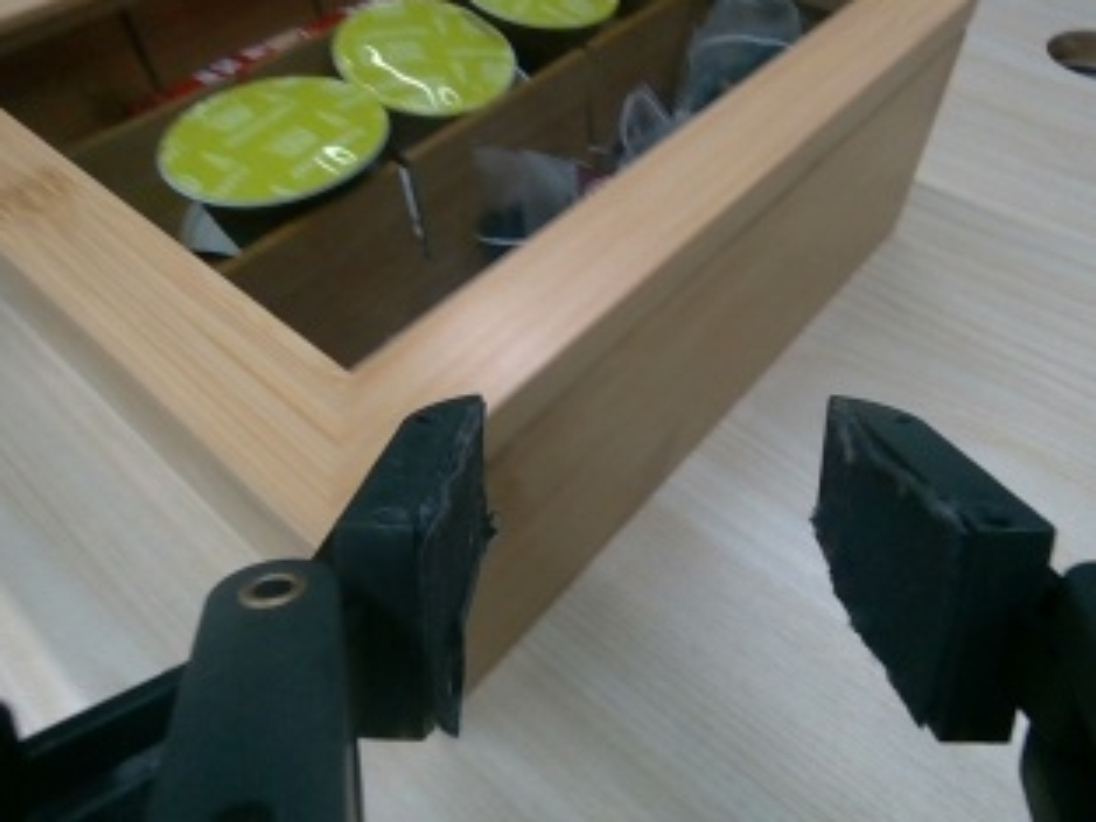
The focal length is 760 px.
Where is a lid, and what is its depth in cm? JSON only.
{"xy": [274, 138], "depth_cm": 17.8}
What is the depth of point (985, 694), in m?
0.070
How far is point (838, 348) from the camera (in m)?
0.243
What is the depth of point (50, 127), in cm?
24.2
